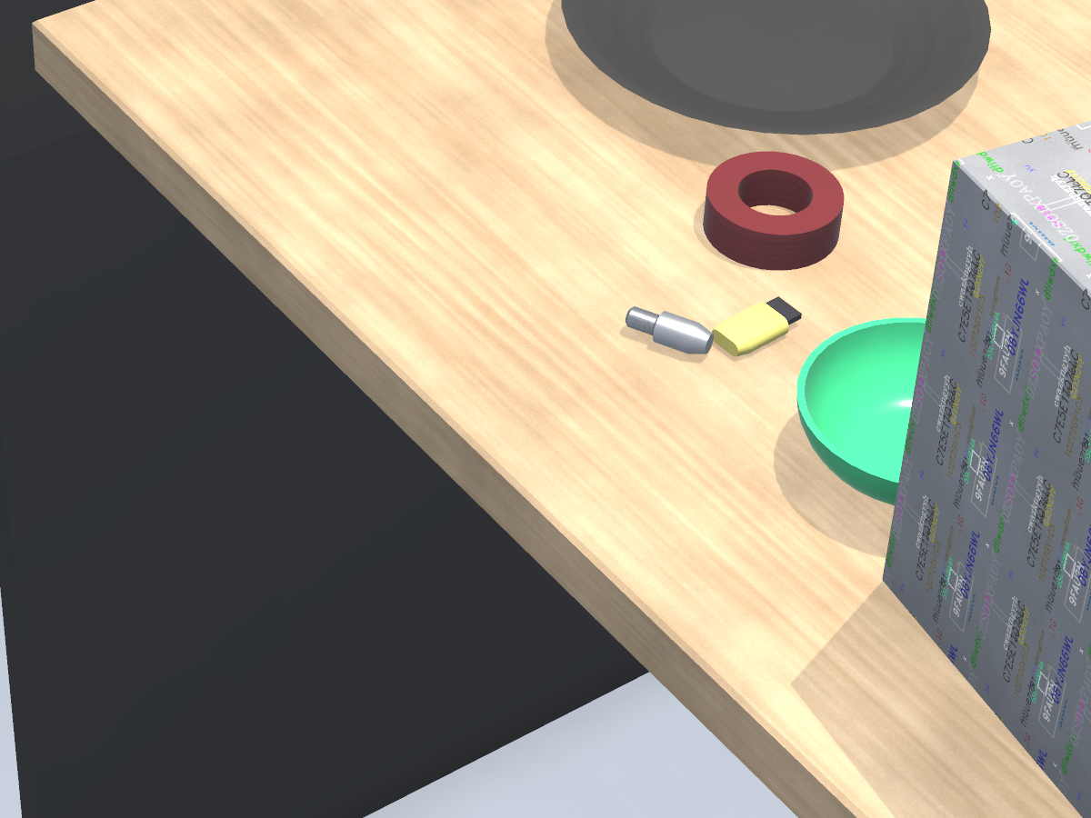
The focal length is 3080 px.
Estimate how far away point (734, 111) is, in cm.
136.3
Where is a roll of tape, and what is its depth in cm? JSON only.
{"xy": [770, 232], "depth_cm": 128.1}
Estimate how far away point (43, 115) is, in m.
1.508
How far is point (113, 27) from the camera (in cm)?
140.3
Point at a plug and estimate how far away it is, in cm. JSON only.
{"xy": [755, 326], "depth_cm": 125.1}
